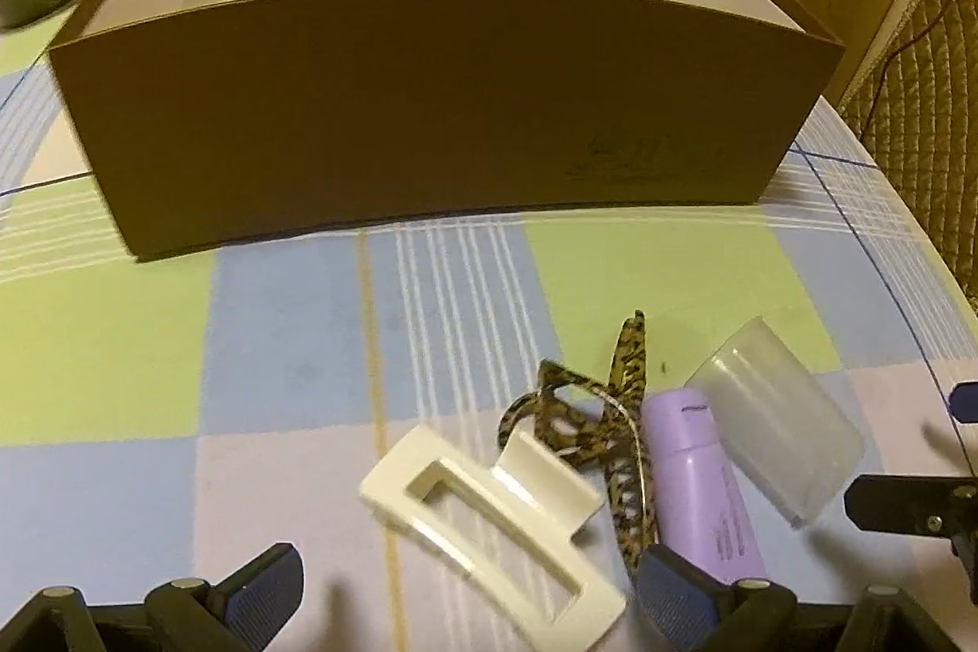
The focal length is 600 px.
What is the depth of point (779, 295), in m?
0.26
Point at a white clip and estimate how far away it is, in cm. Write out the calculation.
Position in the image: (533, 496)
Edges: (409, 433), (617, 618)
Size in pixels = √((617 - 409)² + (618 - 433)²) = 278 px
Actual size ≈ 8.5 cm
Depth = focal length · actual size / size in pixels = 600 · 8.5 / 278 = 18.3 cm
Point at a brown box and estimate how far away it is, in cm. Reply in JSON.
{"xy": [648, 72], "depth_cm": 19.7}
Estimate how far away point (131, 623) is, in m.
0.08
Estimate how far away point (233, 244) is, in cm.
23.5
